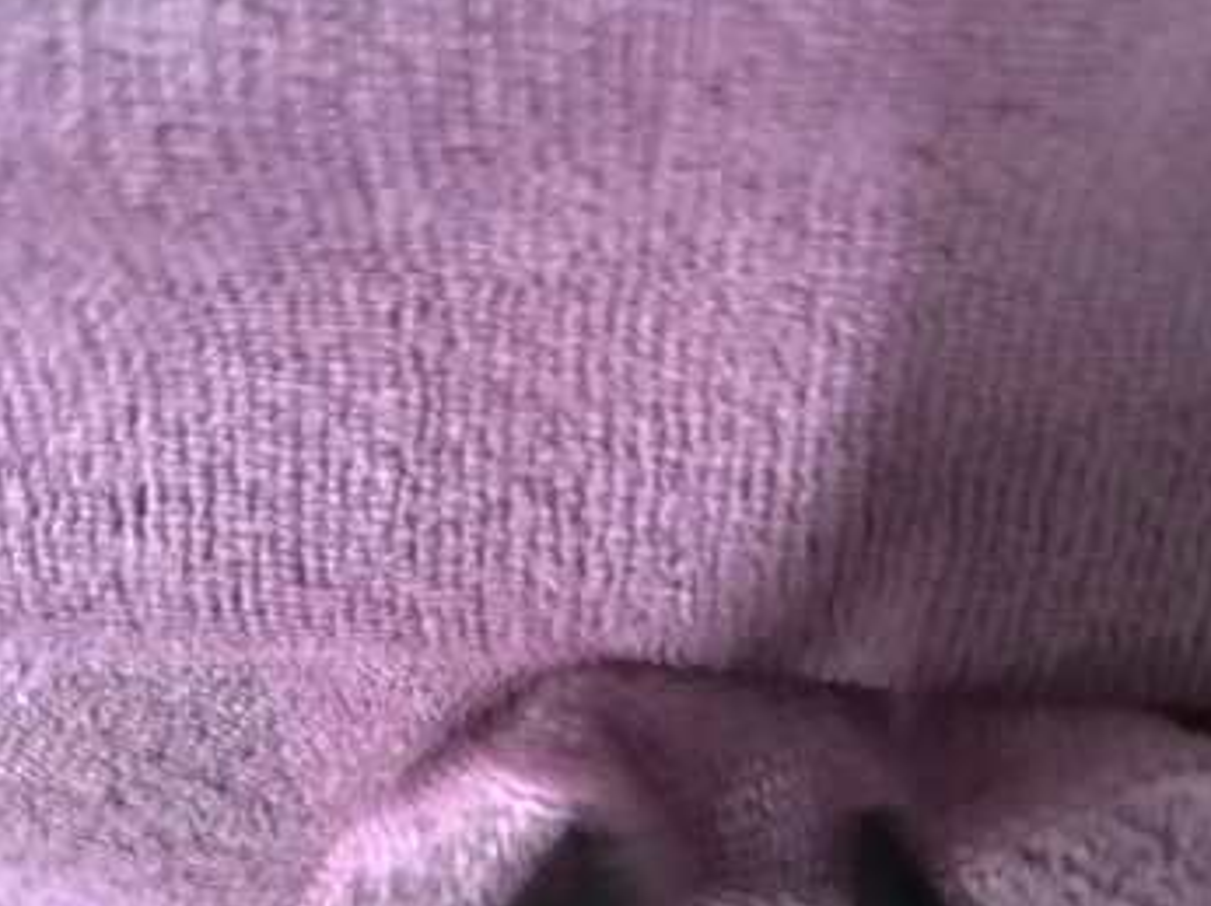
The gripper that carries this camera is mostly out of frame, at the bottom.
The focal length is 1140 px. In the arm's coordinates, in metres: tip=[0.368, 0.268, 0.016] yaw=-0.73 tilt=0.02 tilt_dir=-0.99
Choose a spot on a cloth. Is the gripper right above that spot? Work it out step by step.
Cloth: pixel (484, 348)
Where the gripper would land: (706, 795)
Error right in the picture: about -0.019 m
Error up in the picture: about 0.041 m
Picture right, in the arm's axes = (cos(yaw), sin(yaw)) = (cos(-0.73), sin(-0.73)) = (0.745, -0.667)
Picture up, in the arm's axes = (-sin(yaw), cos(yaw)) = (0.667, 0.745)
Move = error right * picture right + error up * picture up = -0.019 * (0.745, -0.667) + 0.041 * (0.667, 0.745) = (0.013, 0.043) m
Target = tip + move = (0.368, 0.268) + (0.013, 0.043) = (0.381, 0.311) m
Length of the move = sqrt(0.013^2 + 0.043^2) = 0.045 m
Lined up (within 0.02 m)? 0.045 >= 0.02, so no
